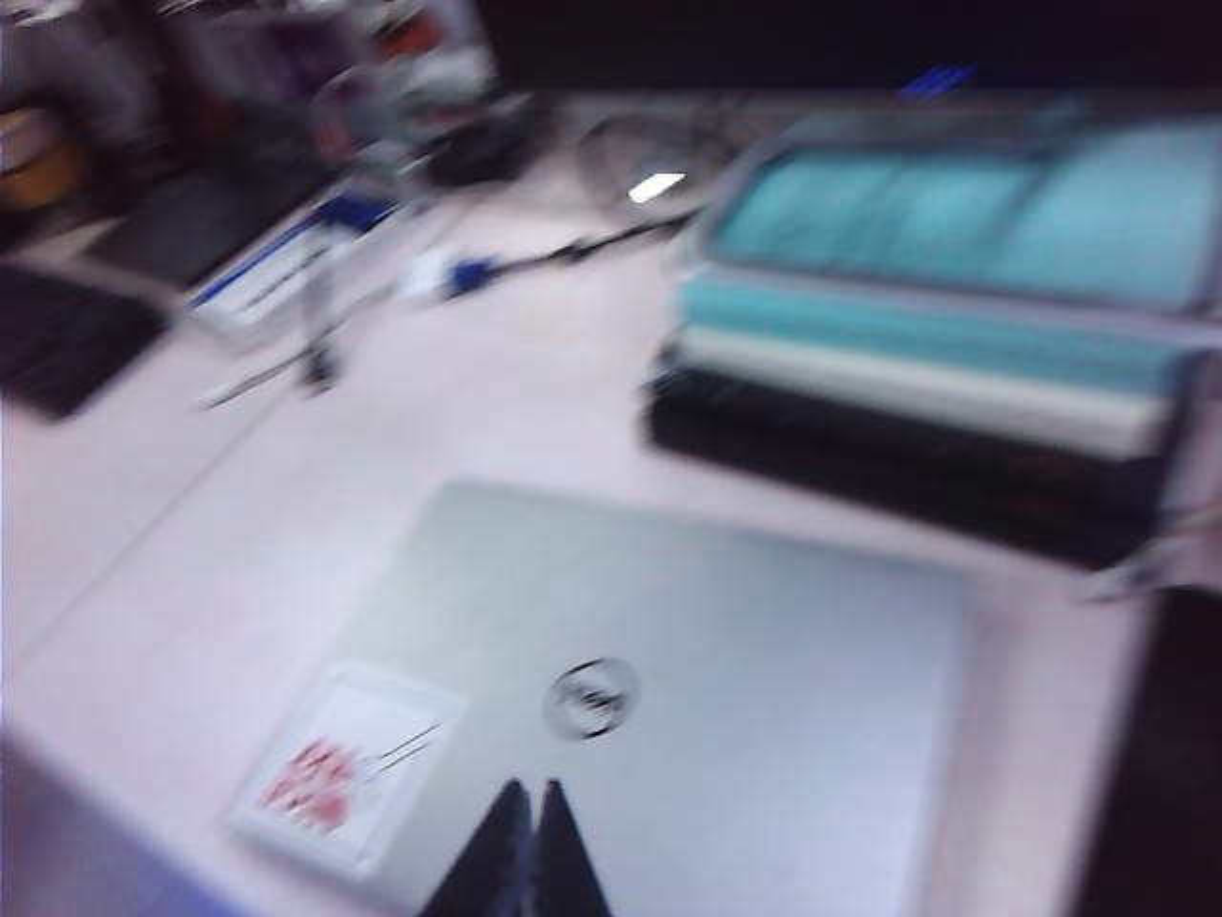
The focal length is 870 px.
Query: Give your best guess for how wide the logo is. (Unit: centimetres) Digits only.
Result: 4.6
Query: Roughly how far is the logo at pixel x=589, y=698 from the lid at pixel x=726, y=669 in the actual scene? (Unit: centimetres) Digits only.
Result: 7.0
